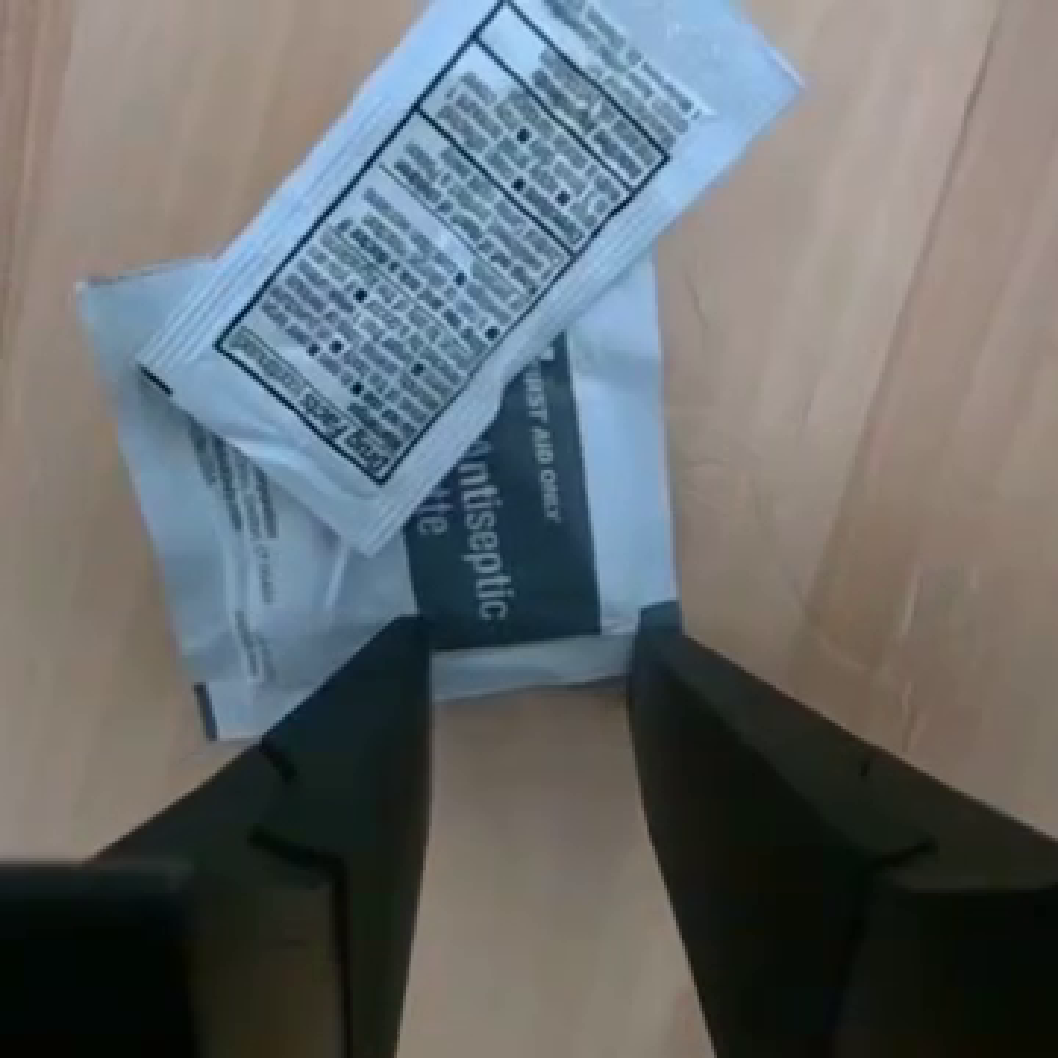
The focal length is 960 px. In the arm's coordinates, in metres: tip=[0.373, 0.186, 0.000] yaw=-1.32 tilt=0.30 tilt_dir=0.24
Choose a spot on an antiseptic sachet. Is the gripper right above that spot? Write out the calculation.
Antiseptic sachet: at (392, 501)
Where the gripper would land: (541, 694)
Error right in the image ≈ -0.017 m
Error up in the image ≈ 0.022 m
Image right, in the arm's axes = (cos(yaw), sin(yaw)) = (cos(-1.32), sin(-1.32)) = (0.248, -0.969)
Image up, in the arm's axes = (-sin(yaw), cos(yaw)) = (0.969, 0.248)
Move = error right · image right + error up · image up = -0.017 · (0.248, -0.969) + 0.022 · (0.969, 0.248) = (0.017, 0.022) m
Goal = tip + move = (0.373, 0.186) + (0.017, 0.022) = (0.390, 0.208) m
Distance to move = √(0.017² + 0.022²) = 0.028 m
Lined up (within 0.02 m)? 0.028 ≥ 0.02, so no
